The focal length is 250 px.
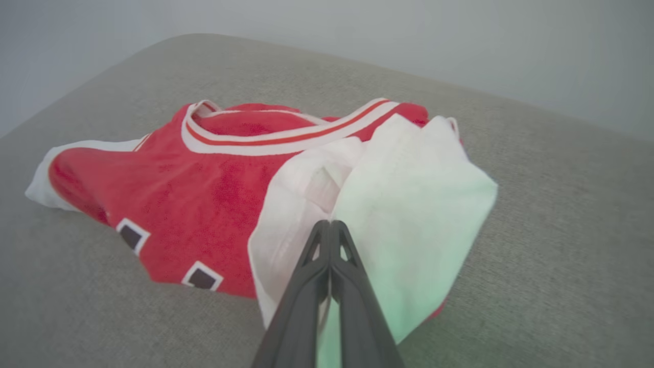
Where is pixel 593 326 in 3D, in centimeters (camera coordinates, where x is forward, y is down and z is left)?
(12.5, 7.5, -14.0)

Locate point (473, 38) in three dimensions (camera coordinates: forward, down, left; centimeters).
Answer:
(35.6, -20.6, -20.9)

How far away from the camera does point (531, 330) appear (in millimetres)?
128

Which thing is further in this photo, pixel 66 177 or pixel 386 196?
pixel 66 177

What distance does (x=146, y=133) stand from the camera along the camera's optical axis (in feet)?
0.862

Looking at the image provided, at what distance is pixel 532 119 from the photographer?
237 millimetres

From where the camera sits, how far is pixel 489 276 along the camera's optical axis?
14.5cm

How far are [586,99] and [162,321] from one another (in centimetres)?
52.8

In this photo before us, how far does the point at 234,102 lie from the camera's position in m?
0.281

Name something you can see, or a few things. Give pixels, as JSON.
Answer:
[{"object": "garment", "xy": [215, 184]}]

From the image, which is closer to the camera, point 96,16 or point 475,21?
point 475,21

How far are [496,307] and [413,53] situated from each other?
39.8cm

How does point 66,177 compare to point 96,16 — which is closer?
point 66,177

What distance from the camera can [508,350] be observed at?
0.124m

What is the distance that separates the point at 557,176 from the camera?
186 mm

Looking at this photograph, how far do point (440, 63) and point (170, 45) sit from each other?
45.6cm

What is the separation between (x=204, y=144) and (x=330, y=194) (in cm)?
9.1

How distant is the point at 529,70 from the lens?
0.347m
